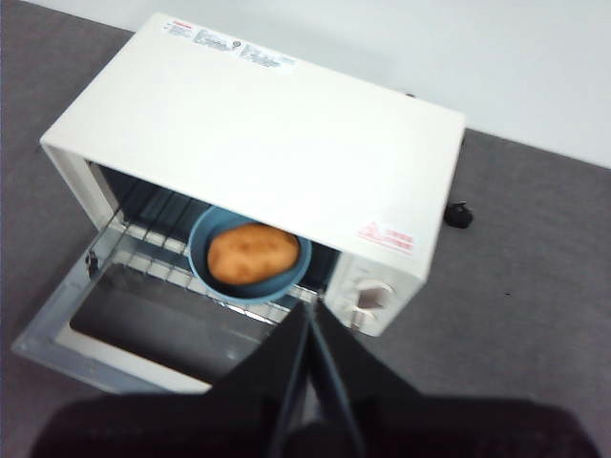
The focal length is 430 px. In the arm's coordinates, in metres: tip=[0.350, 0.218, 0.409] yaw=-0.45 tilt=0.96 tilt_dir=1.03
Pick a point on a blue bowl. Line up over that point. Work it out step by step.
Blue bowl: at (217, 219)
Going straight down, the gripper lands at: (260, 453)
Offset right in the image ≈ -0.063 m
Offset up in the image ≈ 0.188 m
Image right, in the arm's axes = (cos(yaw), sin(yaw)) = (cos(-0.45), sin(-0.45)) = (0.900, -0.435)
Image up, in the arm's axes = (-sin(yaw), cos(yaw)) = (0.435, 0.900)
Move = offset right × image right + offset up × image up = -0.063 × (0.900, -0.435) + 0.188 × (0.435, 0.900) = (0.025, 0.197) m
New position = tip + move = (0.350, 0.218) + (0.025, 0.197) = (0.375, 0.415) m
Distance to move = √(0.025² + 0.197²) = 0.199 m
Lined up already (within 0.02 m)? 0.199 ≥ 0.02, so no
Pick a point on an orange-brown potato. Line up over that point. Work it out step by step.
Orange-brown potato: at (253, 252)
Going straight down, the gripper lands at: (260, 453)
Offset right in the image ≈ -0.025 m
Offset up in the image ≈ 0.152 m
Image right, in the arm's axes = (cos(yaw), sin(yaw)) = (cos(-0.45), sin(-0.45)) = (0.900, -0.435)
Image up, in the arm's axes = (-sin(yaw), cos(yaw)) = (0.435, 0.900)
Move = offset right × image right + offset up × image up = -0.025 × (0.900, -0.435) + 0.152 × (0.435, 0.900) = (0.044, 0.148) m
New position = tip + move = (0.350, 0.218) + (0.044, 0.148) = (0.394, 0.366) m
Distance to move = √(0.044² + 0.148²) = 0.154 m
Lined up already (within 0.02 m)? 0.154 ≥ 0.02, so no
